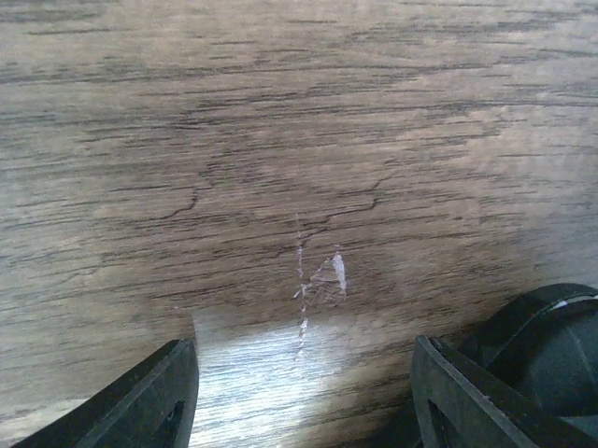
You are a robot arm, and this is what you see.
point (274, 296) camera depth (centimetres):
10
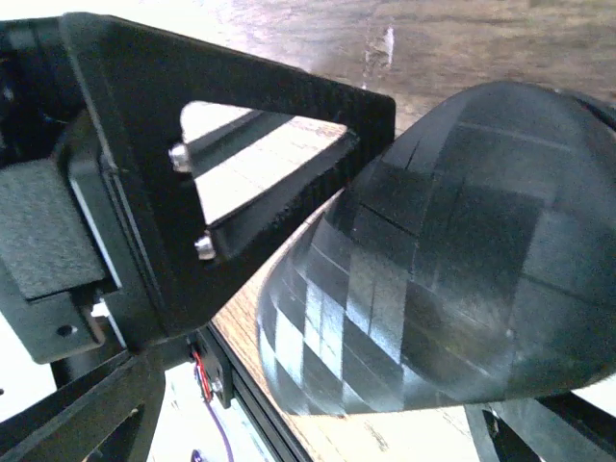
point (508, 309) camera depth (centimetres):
6
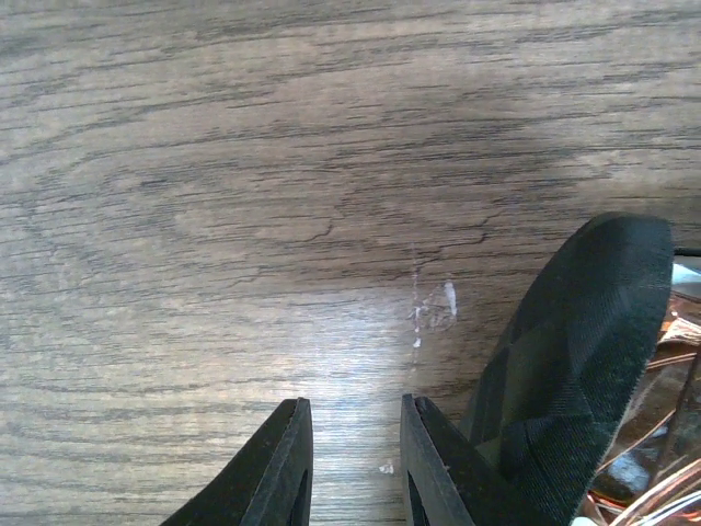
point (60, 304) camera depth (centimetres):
14
